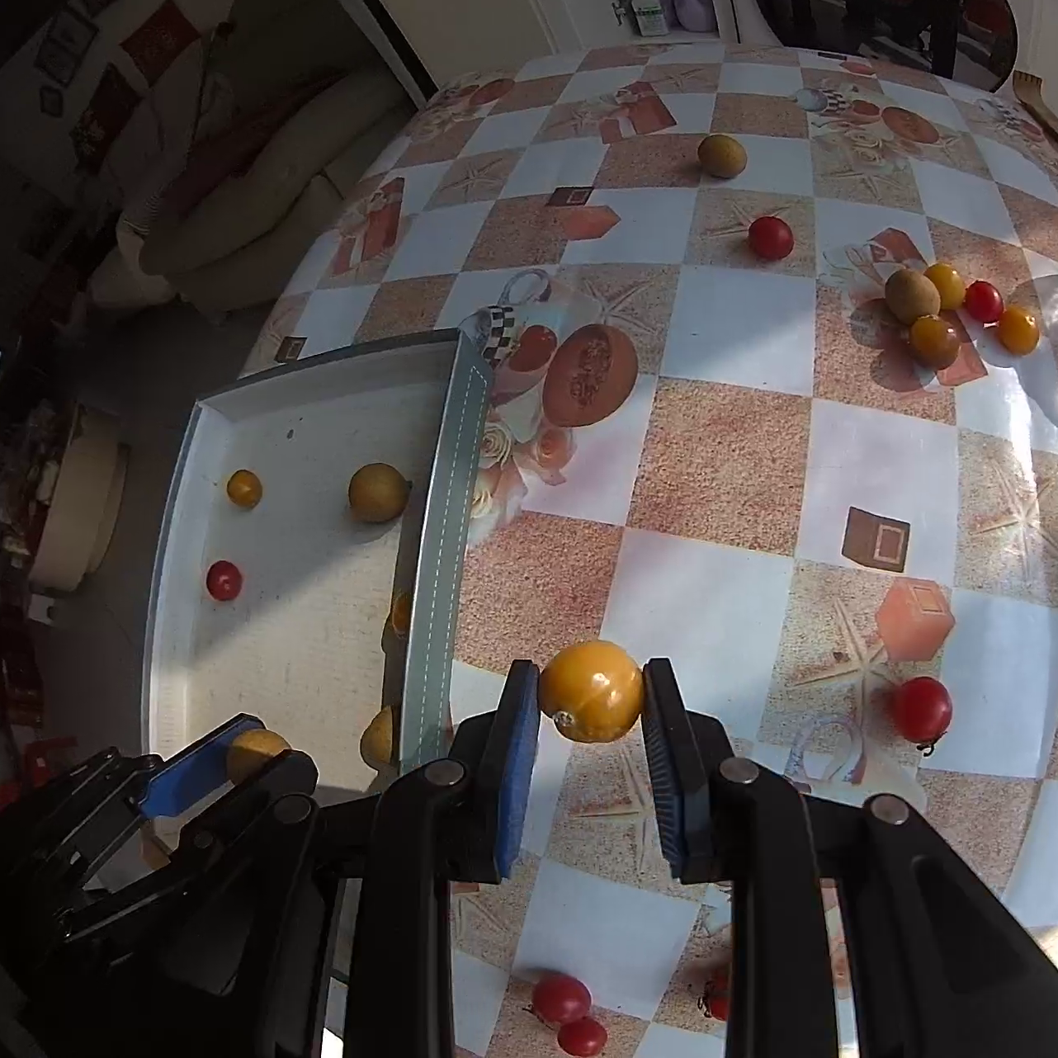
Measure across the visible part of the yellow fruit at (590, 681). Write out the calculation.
True span ≈ 2.4 cm
Endpoints: (590, 641), (590, 742)
Span in the image = 742 - 641 = 101 px
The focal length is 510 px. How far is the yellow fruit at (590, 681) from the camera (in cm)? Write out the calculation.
Depth = focal length * true span / span in the image = 510 * 2.4 / 101 = 12.1 cm
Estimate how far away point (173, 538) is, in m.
0.240
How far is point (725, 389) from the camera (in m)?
0.194
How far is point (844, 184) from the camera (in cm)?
20.1
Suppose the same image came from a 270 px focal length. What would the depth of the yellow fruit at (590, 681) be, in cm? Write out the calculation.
Depth = focal length * true span / span in the image = 270 * 2.4 / 101 = 6.4 cm
